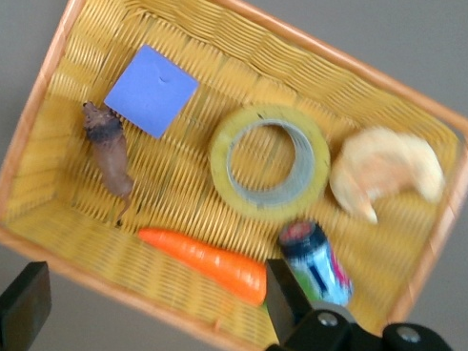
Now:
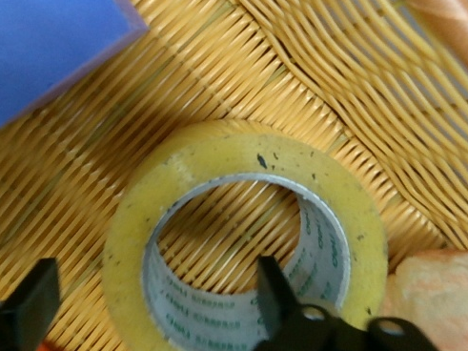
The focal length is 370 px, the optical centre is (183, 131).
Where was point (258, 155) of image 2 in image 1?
[258, 114]
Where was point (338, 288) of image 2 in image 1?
[311, 158]
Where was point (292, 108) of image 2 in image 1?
[270, 91]
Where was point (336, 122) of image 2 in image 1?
[292, 91]
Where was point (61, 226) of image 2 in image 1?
[183, 179]
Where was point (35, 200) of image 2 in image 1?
[169, 171]
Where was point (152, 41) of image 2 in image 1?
[198, 83]
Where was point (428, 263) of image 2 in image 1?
[353, 139]
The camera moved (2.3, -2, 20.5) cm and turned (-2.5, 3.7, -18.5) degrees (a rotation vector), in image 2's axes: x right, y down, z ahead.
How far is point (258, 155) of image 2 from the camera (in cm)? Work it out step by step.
In image 1: (258, 114)
Lens distortion: small
With the camera's turn undone = (258, 114) rotated by (2.5, -3.7, 18.5) degrees = (238, 119)
Parallax in y = 119 - 155 = -36 px
Pixels from centre = 119 - 131 = -12 px
Depth = (focal length × move down - pixels from centre × move ahead) / parallax = (370 × (-2) - (-12) × 20.5) / (-36) = (-740 - (-246)) / (-36) = -494 / (-36) = 13.7 cm
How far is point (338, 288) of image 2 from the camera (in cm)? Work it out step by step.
In image 1: (311, 158)
Lens distortion: small
With the camera's turn undone = (311, 158) rotated by (2.5, -3.7, 18.5) degrees = (273, 176)
Parallax in y = 176 - 288 = -112 px
Pixels from centre = 176 - 131 = 45 px
Depth = (focal length × move down - pixels from centre × move ahead) / parallax = (370 × (-2) - 45 × 20.5) / (-112) = (-740 - 922.5) / (-112) = -1662.5 / (-112) = 14.8 cm
